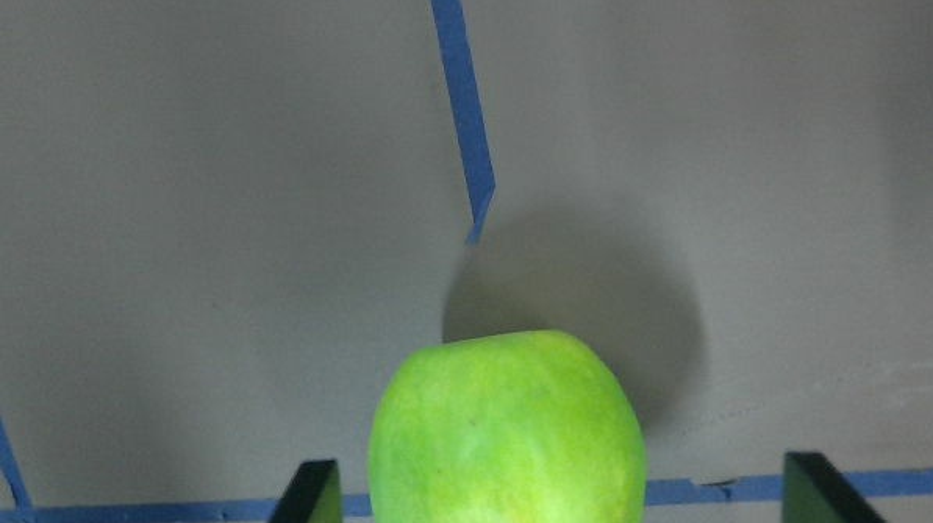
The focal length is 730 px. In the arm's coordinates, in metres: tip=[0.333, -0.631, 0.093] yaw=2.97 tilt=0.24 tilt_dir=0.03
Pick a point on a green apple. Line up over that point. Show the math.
Green apple: at (508, 453)
Going straight down, the gripper lands at: (582, 394)
Offset right in the picture ≈ -0.018 m
Offset up in the picture ≈ -0.012 m
Picture right, in the arm's axes = (cos(yaw), sin(yaw)) = (cos(2.97), sin(2.97)) = (-0.985, 0.171)
Picture up, in the arm's axes = (-sin(yaw), cos(yaw)) = (-0.171, -0.985)
Move = offset right * picture right + offset up * picture up = -0.018 * (-0.985, 0.171) + (-0.012) * (-0.171, -0.985) = (0.020, 0.009) m
Goal = tip + move = (0.333, -0.631) + (0.020, 0.009) = (0.353, -0.622) m
Length of the move = sqrt(0.020^2 + 0.009^2) = 0.022 m
Lined up already (within 0.02 m)? 0.022 >= 0.02, so no
